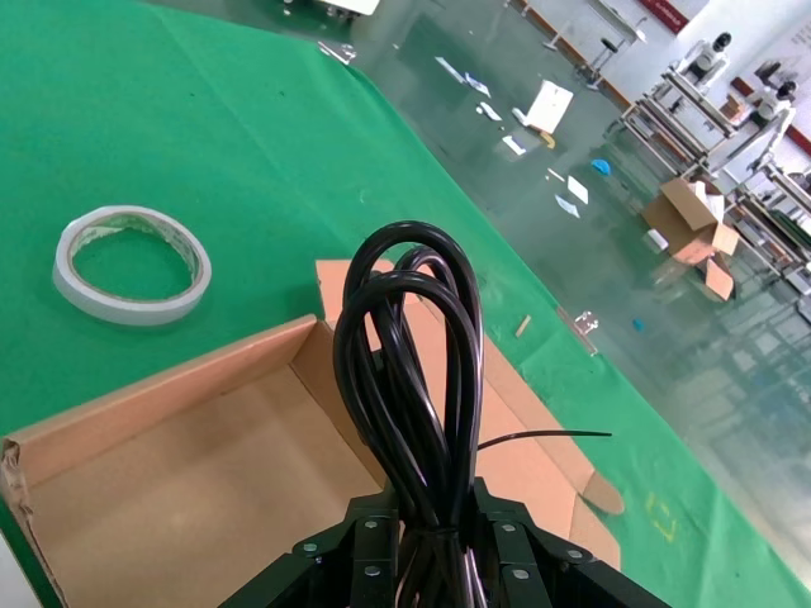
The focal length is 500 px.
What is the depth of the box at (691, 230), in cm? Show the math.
Actual size ~ 60.3 cm
Endpoints: (660, 194), (712, 254)
Size in the image = sqrt((712 - 660)**2 + (254 - 194)**2) = 79 px
Depth = focal length * actual size / size in the image = 500 * 60.3 / 79 = 381.6 cm
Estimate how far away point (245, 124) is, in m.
0.500
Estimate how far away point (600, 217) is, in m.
3.621
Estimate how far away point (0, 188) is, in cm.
31.0
